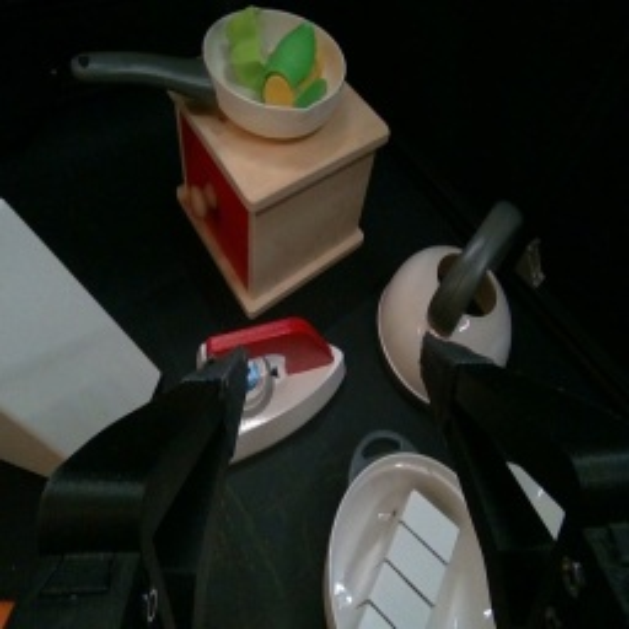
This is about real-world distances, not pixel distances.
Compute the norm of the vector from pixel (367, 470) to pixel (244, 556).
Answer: 4.1 inches
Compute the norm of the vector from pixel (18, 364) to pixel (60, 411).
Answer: 1.3 inches
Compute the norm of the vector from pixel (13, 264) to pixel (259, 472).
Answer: 7.7 inches
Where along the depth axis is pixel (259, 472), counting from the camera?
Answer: 12.1 inches
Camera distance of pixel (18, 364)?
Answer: 8.7 inches
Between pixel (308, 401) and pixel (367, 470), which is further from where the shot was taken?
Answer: pixel (308, 401)
